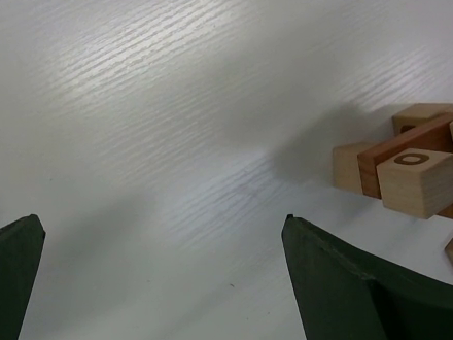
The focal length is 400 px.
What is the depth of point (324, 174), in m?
0.290
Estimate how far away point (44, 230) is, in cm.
21.8
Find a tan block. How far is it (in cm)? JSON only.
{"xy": [418, 180], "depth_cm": 22.3}
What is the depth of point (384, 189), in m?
0.247
